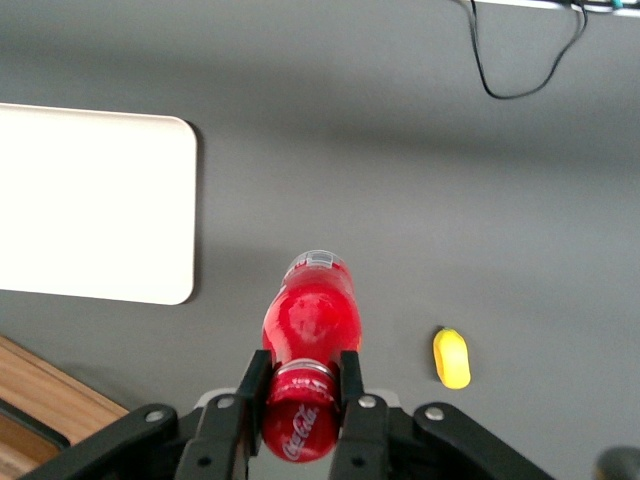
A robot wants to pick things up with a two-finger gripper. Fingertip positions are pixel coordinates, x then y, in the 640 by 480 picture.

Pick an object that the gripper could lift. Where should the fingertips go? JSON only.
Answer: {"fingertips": [[427, 357], [469, 353]]}

